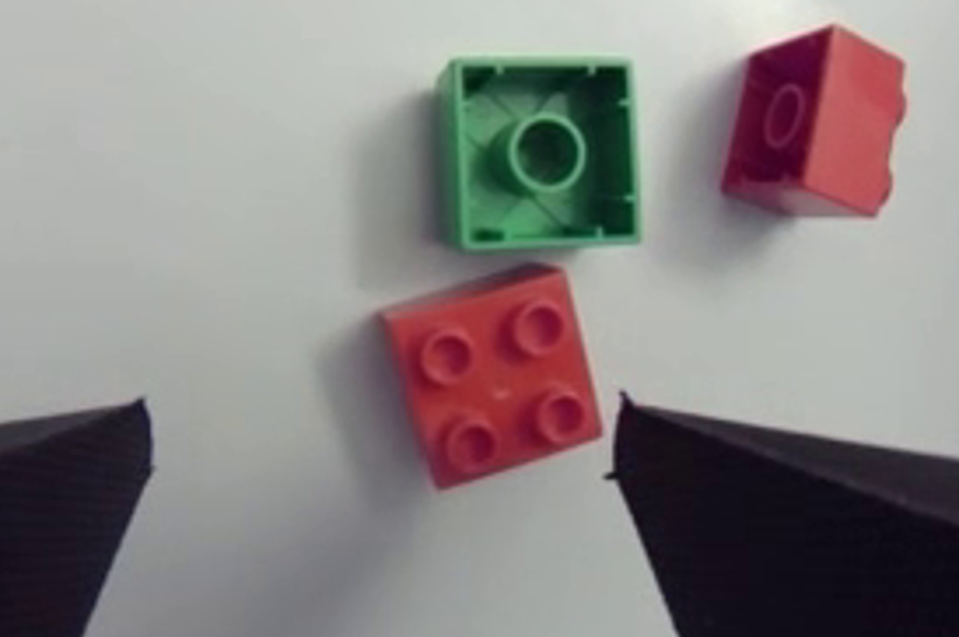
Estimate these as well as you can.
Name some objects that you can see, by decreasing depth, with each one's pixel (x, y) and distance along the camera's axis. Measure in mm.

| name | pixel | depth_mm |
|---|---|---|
| green toy brick | [533, 152] | 137 |
| red toy brick | [491, 372] | 131 |
| red toy brick | [820, 113] | 124 |

